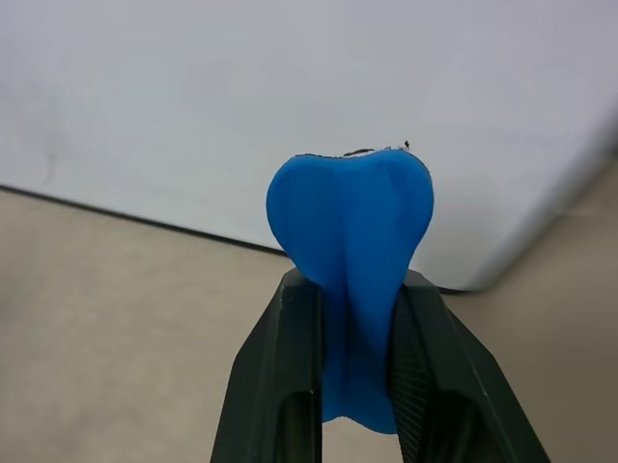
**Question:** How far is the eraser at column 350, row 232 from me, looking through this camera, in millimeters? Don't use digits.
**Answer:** Seventy-three millimetres.

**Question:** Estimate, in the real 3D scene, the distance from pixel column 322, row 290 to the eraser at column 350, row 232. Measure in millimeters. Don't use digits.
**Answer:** Thirteen millimetres.

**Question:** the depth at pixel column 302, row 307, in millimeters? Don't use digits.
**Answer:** Seventy-one millimetres.

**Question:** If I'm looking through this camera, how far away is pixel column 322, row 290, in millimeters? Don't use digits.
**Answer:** Seventy-seven millimetres.

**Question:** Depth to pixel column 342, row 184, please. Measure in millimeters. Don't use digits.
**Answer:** Seventy-one millimetres.

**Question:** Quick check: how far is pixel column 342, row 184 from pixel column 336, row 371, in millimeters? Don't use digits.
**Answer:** Thirty-nine millimetres.

